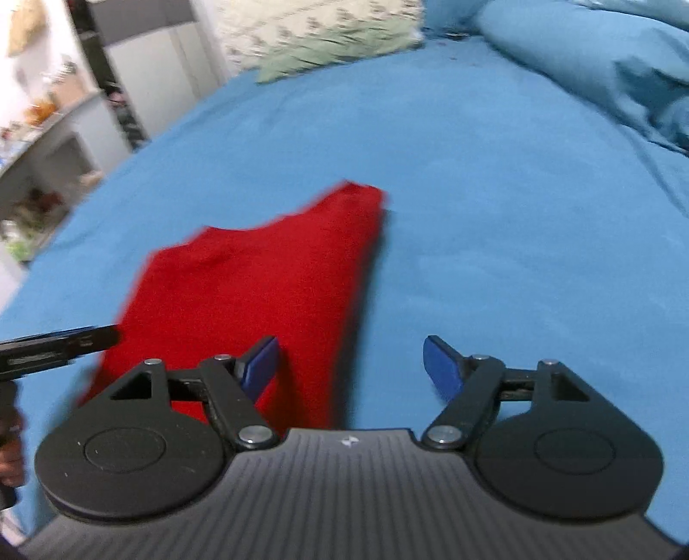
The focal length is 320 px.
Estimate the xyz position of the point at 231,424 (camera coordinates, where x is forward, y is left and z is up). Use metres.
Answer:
(0.062, 0.026, -0.033)

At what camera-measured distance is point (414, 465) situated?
5.1 cm

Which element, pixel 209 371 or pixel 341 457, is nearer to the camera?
pixel 341 457

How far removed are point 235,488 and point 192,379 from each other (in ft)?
0.154

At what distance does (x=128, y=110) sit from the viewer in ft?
3.437

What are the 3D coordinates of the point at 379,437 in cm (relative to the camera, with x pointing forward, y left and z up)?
(5.9, -0.6, -3.3)

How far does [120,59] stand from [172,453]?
171.3 centimetres

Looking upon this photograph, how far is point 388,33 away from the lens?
941mm

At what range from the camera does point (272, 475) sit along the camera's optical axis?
0.049 metres

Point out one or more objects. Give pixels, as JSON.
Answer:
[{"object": "desk", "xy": [47, 142]}, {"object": "garment", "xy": [258, 284]}]

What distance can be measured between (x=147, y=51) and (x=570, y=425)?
196.6cm

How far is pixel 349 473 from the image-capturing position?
5.0 cm

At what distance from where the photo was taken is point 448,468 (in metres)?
0.050

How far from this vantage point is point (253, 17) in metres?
1.141

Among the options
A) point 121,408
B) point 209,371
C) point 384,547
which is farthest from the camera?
point 209,371

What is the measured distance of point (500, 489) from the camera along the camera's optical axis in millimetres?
42

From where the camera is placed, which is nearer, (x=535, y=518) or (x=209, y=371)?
(x=535, y=518)
